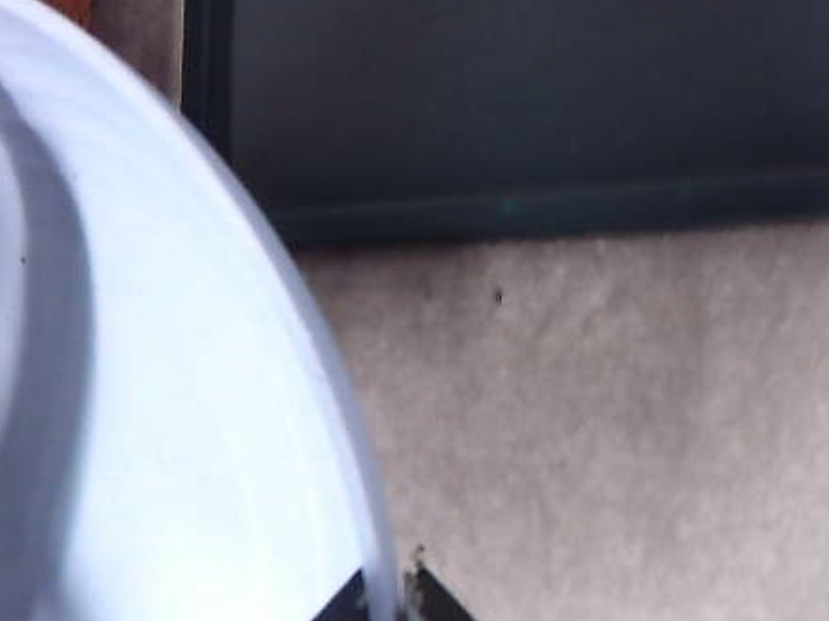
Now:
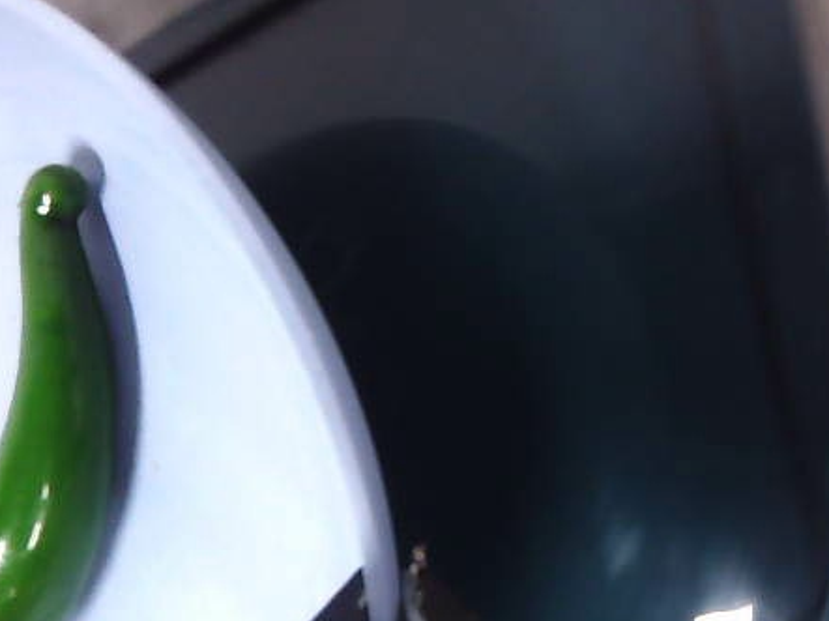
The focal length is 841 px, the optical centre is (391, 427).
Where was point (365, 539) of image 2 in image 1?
moved
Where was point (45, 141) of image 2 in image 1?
out of view
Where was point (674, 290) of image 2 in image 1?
out of view
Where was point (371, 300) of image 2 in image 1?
out of view
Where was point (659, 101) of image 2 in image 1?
out of view
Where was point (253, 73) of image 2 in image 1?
out of view
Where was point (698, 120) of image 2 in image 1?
out of view
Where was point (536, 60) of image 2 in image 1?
out of view
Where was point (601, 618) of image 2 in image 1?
out of view
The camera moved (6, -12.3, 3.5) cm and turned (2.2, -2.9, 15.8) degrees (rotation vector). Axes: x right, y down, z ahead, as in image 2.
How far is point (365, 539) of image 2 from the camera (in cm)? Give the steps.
Same point in image 1: it moved, so can't triangulate
Estimated depth ≈ 11.4 cm
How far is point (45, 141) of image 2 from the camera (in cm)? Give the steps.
Same point in image 1: out of view, so can't triangulate
Estimated depth ≈ 15.3 cm
